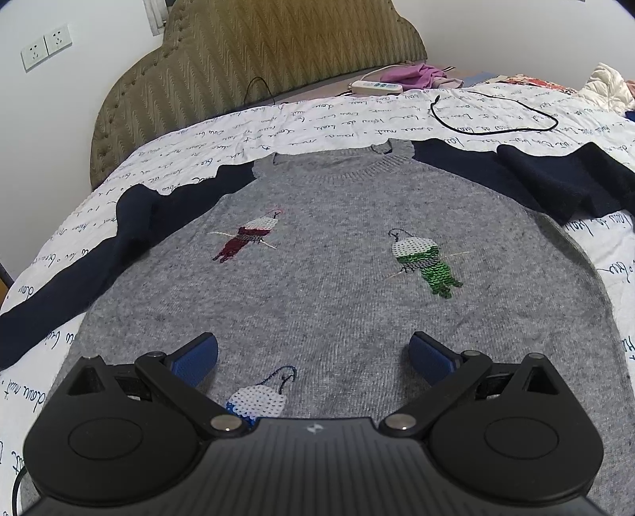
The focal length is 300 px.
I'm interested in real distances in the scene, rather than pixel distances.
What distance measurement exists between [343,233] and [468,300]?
11.3cm

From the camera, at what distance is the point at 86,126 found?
2.094ft

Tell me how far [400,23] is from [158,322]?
6.680 feet

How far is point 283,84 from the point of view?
3.423 ft

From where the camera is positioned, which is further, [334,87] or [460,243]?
[334,87]

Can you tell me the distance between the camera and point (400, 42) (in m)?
1.41

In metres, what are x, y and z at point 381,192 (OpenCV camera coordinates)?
(0.066, -0.069, 0.276)

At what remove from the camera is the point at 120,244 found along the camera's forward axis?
23.8cm

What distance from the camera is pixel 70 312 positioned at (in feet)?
0.71

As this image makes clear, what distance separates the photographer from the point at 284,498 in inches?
1.55

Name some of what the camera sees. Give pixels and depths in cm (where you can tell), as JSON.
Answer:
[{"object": "wall sockets", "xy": [45, 45]}, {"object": "purple cloth", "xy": [412, 73], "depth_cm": 81.6}, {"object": "bed cover", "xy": [277, 118], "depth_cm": 55.1}, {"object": "white power strip", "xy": [377, 86], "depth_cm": 81.7}, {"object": "black cable", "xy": [490, 133]}, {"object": "headboard", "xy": [246, 71], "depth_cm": 91.2}]

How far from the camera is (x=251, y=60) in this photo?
2.956 feet

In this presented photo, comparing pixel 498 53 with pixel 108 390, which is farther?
pixel 498 53

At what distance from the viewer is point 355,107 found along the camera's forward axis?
53.4 cm

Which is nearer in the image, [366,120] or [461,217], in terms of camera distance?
[461,217]

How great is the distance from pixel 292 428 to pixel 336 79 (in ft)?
4.78

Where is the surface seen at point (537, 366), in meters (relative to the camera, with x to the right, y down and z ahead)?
(0.075, 0.035, 0.074)

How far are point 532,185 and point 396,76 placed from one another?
86.1 centimetres
